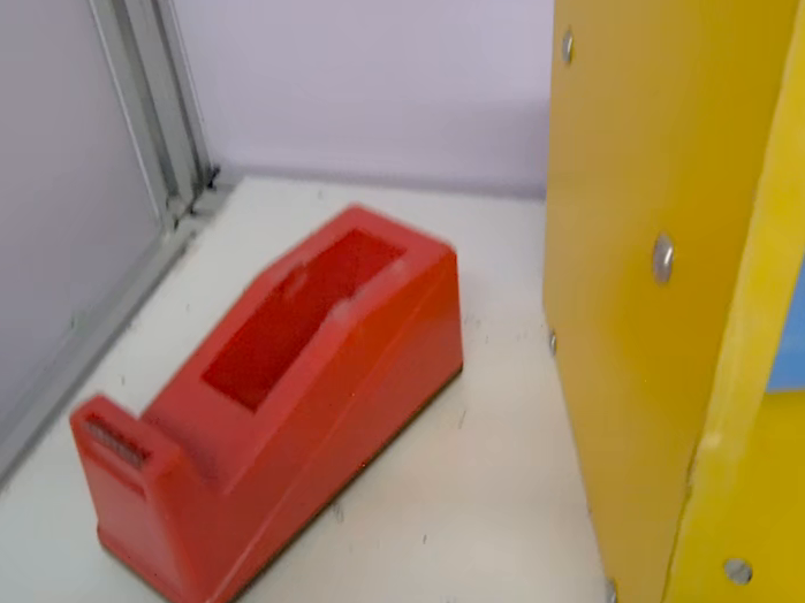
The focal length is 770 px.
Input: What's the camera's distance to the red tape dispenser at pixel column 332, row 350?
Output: The camera is 28.5 cm from the red tape dispenser at pixel column 332, row 350.
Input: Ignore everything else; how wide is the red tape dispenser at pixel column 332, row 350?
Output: roughly 7.6 cm
